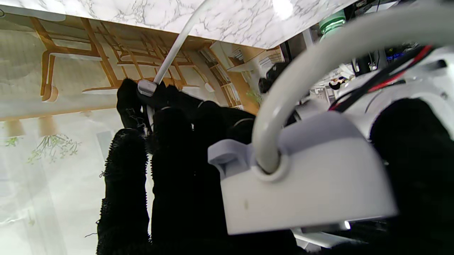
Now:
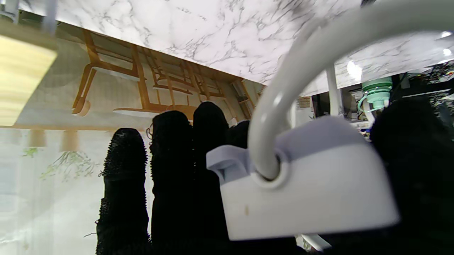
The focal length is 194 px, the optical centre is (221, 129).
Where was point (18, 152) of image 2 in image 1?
[1, 143]
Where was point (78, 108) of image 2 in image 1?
[46, 95]
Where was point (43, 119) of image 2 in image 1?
[15, 110]
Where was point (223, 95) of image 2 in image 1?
[192, 62]
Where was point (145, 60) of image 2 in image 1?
[103, 39]
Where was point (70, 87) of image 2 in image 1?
[33, 75]
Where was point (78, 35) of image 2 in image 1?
[27, 24]
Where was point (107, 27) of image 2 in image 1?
[48, 3]
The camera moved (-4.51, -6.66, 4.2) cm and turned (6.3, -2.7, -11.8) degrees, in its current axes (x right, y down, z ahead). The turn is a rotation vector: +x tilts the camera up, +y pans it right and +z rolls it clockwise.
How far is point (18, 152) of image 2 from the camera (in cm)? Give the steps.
In image 1: (1, 143)
Lens distortion: too large to triangulate
Depth ≈ 38.4 cm
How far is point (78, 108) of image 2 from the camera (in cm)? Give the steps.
In image 1: (46, 95)
Lens distortion: small
With the camera's turn undone = (46, 95) rotated by (-6.3, 2.7, 11.8) degrees = (73, 85)
Parallax in y = 85 - 108 = -23 px
Pixels from centre = 85 - 129 = -44 px
Depth = (focal length * move down - pixels from centre * move ahead) / parallax = (194 * (-6.66) - (-44) * 4.2) / (-23) = (-1292.04 - (-184.8)) / (-23) = -1107.24 / (-23) = 48.1 cm
